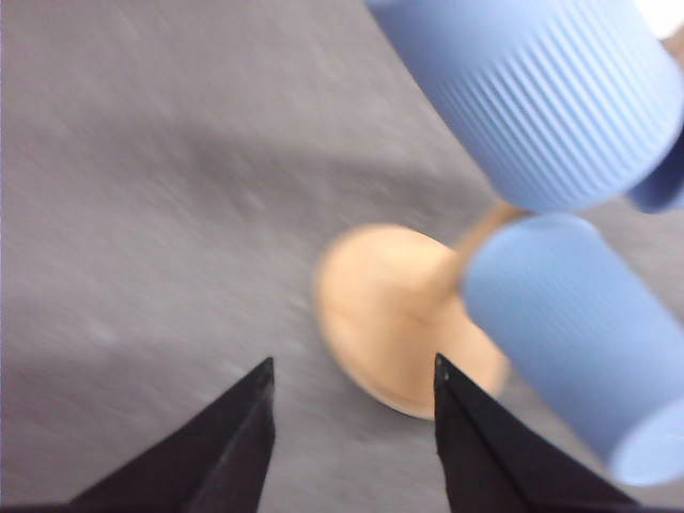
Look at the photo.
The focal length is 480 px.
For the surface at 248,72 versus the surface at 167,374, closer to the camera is the surface at 167,374.
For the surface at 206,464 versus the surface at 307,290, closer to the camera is the surface at 206,464.
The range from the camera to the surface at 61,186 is 33cm.
